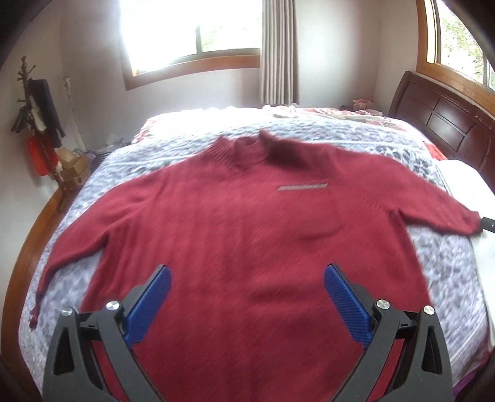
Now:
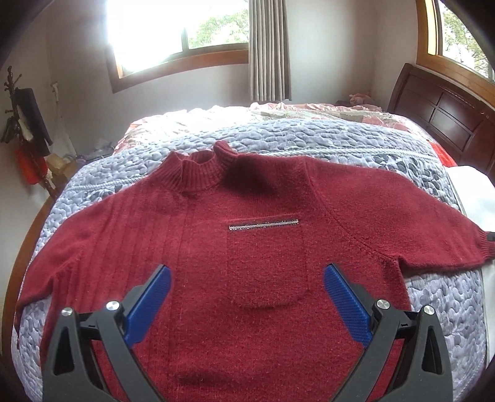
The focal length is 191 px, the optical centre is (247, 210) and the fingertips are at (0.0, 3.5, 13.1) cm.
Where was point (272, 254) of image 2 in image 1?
[312, 204]
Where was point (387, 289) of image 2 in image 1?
[392, 229]
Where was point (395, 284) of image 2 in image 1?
[397, 226]
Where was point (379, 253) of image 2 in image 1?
[383, 206]
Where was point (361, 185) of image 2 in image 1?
[368, 164]
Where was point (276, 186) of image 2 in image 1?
[309, 162]
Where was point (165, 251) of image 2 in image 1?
[228, 205]
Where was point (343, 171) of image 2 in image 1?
[354, 155]
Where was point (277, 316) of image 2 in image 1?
[321, 243]
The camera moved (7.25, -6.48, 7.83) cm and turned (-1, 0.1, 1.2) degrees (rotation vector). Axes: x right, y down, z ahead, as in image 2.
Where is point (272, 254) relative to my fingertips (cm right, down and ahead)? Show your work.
In image 1: (312, 204)
Lens distortion: small
With the camera's turn undone = (312, 204) rotated by (1, -0.1, -1.2) degrees = (312, 199)
Parallax in y = 199 - 254 = -55 px
Pixels from centre = 199 - 210 = -11 px
Depth = (focal length × move down - pixels from centre × move ahead) / parallax = (191 × (-6.48) - (-11) × 7.83) / (-55) = (-1237.68 - (-86.13)) / (-55) = -1151.55 / (-55) = 20.9 cm
Right of the camera = (x - centre x) × depth / focal length = (272 - 247) × 20.9 / 191 = 2.7 cm
Down from the camera = (y - centre y) × depth / focal length = (254 - 210) × 20.9 / 191 = 4.8 cm
Offset = (right, down, depth) - fingertips = (2.7, 4.8, 20.9) - (0.0, 3.5, 13.1) = (2.7, 1.3, 7.8) cm
Between the fingers? no
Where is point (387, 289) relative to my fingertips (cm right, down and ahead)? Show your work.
In image 1: (392, 229)
Lens distortion: too large to triangulate
Estimated depth ≈ 15.0 cm
Right of the camera ≈ 15.1 cm
Down from the camera ≈ 8.5 cm
Offset = (right, down, depth) - fingertips = (15.1, 8.5, 15.0) - (0.0, 3.5, 13.1) = (15.1, 5.0, 1.9) cm
Between the fingers? no
